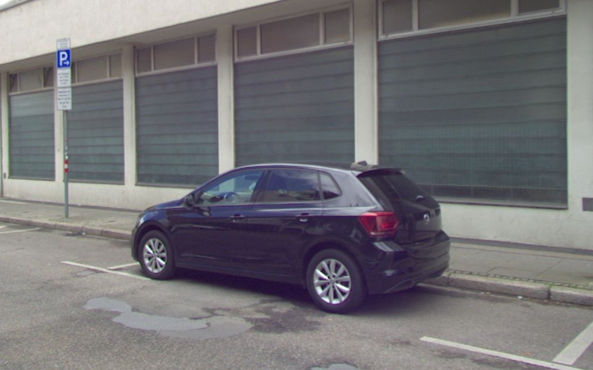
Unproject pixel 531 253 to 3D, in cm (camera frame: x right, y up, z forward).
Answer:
(312, -87, 807)

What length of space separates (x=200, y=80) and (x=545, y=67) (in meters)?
7.04

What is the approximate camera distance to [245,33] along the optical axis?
12.1 m

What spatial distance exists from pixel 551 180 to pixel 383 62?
3.20 meters

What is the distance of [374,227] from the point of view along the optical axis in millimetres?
5345

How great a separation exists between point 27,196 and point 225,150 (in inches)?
341

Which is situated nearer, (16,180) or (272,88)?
(272,88)

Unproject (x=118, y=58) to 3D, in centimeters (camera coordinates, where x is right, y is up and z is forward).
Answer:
(-472, 327, 1477)

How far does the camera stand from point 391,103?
390 inches

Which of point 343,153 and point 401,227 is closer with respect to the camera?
point 401,227

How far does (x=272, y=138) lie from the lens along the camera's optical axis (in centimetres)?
1153

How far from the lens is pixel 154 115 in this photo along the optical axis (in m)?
13.6

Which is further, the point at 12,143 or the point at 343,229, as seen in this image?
the point at 12,143

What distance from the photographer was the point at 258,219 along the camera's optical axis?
5933mm

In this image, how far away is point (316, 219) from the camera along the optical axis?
18.6 feet

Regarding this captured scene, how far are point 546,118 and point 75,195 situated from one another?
39.7 feet

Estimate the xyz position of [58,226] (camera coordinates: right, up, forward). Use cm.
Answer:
(-503, -87, 1181)

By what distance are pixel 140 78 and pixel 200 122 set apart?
97.7 inches

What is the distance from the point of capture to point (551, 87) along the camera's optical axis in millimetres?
8402

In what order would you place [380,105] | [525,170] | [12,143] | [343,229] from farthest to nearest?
1. [12,143]
2. [380,105]
3. [525,170]
4. [343,229]

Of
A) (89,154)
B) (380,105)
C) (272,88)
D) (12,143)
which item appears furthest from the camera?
(12,143)

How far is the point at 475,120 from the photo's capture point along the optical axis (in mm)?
9060

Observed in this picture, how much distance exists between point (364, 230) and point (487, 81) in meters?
4.64
